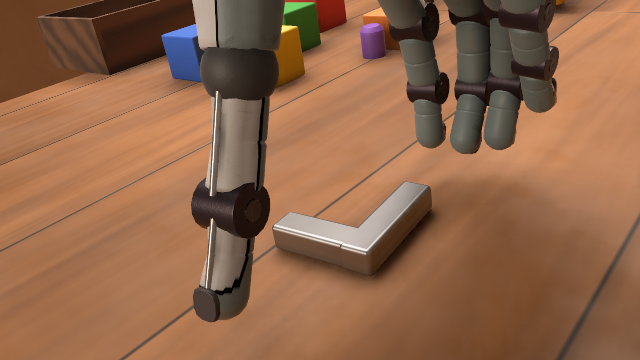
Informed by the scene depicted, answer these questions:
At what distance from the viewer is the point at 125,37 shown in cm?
55.9

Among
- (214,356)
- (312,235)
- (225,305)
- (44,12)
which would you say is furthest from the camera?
(44,12)

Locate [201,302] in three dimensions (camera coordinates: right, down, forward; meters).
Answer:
(-0.035, 0.036, 0.163)

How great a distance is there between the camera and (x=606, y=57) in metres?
0.389

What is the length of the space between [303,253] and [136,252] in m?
0.079

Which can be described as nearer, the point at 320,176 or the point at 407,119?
the point at 320,176

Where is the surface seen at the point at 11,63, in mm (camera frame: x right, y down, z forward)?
(-1844, -696, 3341)

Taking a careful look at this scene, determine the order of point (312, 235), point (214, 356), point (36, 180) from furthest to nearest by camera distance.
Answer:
point (36, 180)
point (312, 235)
point (214, 356)

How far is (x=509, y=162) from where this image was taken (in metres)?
0.275

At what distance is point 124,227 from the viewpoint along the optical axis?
10.75 inches

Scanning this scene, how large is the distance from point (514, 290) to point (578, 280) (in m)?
0.022

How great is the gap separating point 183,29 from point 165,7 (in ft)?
0.358

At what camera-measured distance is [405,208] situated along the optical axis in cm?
22.8

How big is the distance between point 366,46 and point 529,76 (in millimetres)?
274

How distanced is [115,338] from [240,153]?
92 mm

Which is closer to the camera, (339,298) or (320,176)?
(339,298)

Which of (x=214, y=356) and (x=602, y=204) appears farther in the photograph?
(x=602, y=204)

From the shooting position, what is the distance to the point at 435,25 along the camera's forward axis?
0.770 ft

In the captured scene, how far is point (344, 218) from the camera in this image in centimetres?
25.1

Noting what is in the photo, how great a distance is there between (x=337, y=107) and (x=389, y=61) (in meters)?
0.102

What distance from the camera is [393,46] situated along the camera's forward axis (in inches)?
18.99

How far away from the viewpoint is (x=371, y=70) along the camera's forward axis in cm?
44.2

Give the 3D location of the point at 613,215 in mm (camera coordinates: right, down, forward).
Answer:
(117, 14, 223)
